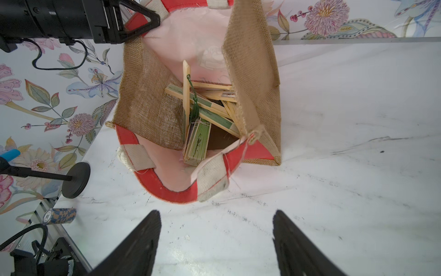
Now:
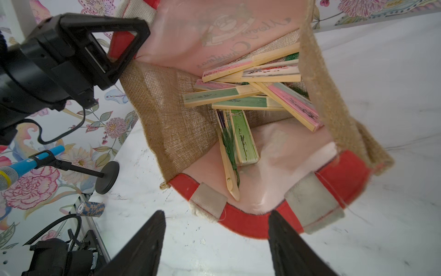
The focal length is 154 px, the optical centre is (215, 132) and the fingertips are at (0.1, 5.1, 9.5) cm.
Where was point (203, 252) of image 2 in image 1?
[187, 247]
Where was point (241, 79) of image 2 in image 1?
[219, 97]
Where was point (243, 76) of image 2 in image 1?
[222, 95]
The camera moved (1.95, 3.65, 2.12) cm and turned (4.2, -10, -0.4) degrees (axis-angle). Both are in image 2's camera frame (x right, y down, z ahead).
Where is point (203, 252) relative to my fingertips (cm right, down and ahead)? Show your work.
In image 1: (187, 247)
Lens distortion: small, but non-square pixels can throw off triangulation
Depth by eye ≈ 29.7 cm
Right of the camera ≈ -2.3 cm
Down from the camera ≈ 21.5 cm
Offset = (right, down, depth) − fingertips = (-2.3, 21.5, 29.7) − (0.1, 5.1, 9.5) = (-2.4, 16.4, 20.2) cm
Between the fingers? no
